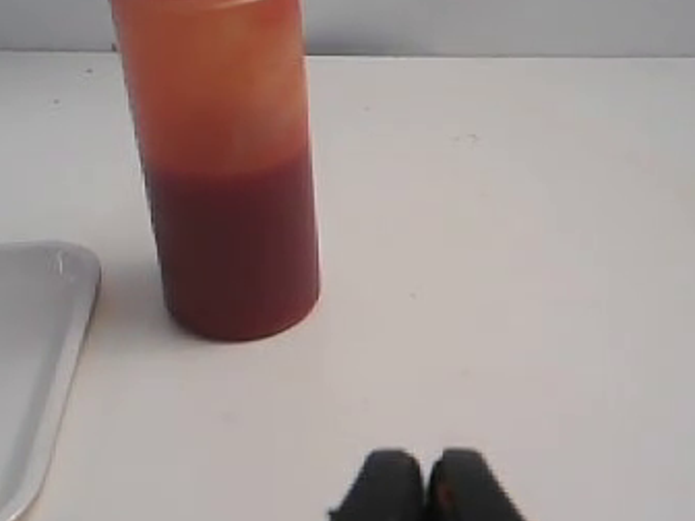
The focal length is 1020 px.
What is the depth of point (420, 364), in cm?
45.1
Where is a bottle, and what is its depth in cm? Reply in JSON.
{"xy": [205, 1], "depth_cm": 38.1}
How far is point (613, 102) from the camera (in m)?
0.712
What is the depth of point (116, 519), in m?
0.371
